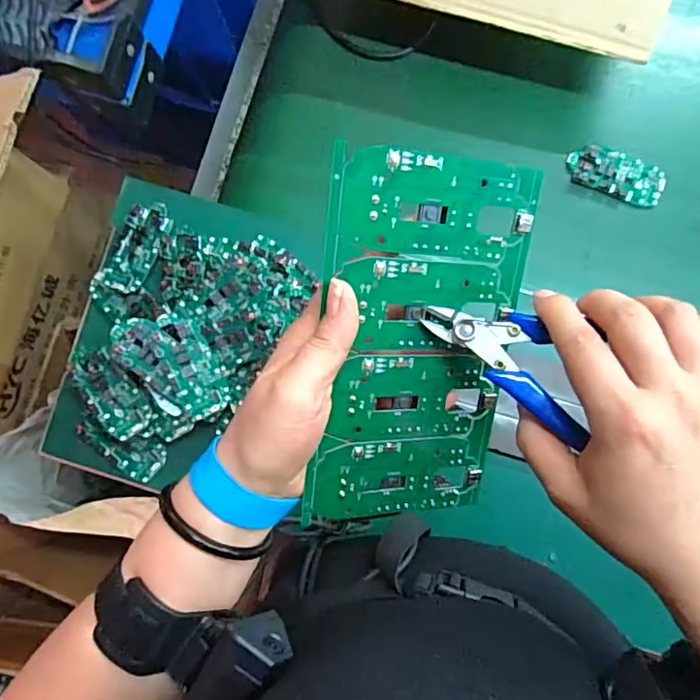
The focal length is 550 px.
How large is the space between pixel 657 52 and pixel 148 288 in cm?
58.6

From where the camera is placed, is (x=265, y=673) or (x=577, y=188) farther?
(x=577, y=188)

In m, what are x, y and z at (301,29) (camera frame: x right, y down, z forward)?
(-0.050, -0.346, 0.618)

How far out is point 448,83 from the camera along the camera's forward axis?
60.8 centimetres

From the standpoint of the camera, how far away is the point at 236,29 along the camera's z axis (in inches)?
32.51

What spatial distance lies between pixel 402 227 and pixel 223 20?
70.9cm

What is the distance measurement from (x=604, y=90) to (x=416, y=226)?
0.453 meters

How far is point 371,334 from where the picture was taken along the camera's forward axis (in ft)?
0.892

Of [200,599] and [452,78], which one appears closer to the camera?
[200,599]

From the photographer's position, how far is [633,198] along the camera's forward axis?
55.6 cm

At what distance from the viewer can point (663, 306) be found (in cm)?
23.4

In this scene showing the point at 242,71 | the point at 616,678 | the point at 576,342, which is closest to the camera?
the point at 576,342

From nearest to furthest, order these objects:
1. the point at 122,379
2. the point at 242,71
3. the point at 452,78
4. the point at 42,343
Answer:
the point at 122,379 < the point at 452,78 < the point at 242,71 < the point at 42,343

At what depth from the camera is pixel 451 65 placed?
60.2 centimetres

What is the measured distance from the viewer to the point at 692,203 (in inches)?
21.79

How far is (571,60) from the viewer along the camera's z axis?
578 mm

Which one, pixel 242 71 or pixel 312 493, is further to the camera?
pixel 242 71

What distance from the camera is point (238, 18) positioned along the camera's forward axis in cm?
81.8

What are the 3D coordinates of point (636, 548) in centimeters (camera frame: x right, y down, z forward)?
(12.2, 8.5, 22.3)

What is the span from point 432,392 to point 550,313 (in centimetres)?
7.5

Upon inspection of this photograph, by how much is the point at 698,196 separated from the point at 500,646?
1.635 feet

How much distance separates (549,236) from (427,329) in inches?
14.47

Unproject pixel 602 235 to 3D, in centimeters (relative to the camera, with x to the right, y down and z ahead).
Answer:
(26.3, -11.7, 56.0)
